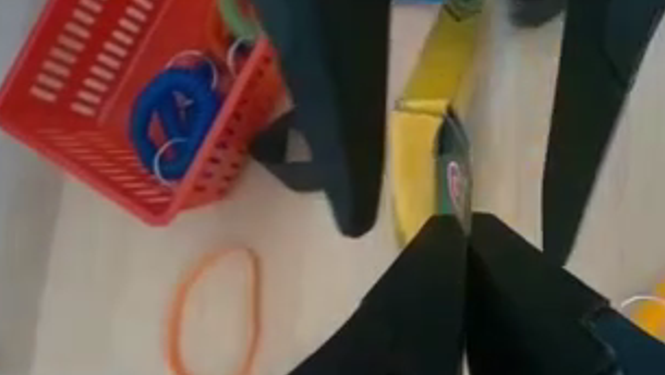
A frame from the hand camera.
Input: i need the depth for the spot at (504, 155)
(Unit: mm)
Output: 306
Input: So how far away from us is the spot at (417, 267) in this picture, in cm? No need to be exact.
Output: 8
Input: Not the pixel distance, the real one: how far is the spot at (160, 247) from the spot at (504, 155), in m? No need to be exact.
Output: 0.17
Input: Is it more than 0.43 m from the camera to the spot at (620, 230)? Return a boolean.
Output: false
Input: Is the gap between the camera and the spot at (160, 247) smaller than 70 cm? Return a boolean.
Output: true
